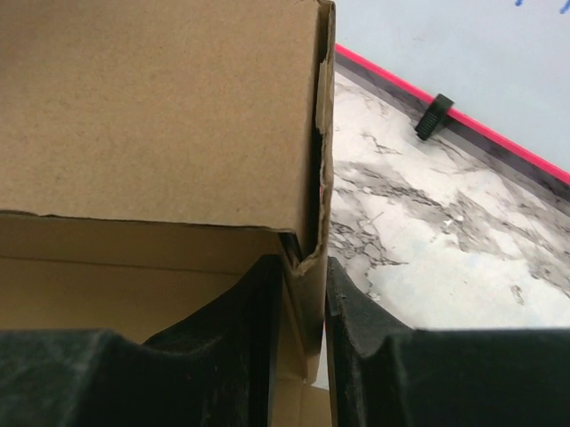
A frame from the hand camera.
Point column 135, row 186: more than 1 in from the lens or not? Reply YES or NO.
YES.
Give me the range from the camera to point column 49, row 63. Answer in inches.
2.9 in.
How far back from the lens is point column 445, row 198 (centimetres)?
26.5 cm.
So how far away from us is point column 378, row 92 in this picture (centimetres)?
32.3 cm.
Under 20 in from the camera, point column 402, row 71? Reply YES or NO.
YES.
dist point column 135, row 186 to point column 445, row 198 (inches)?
9.6 in.
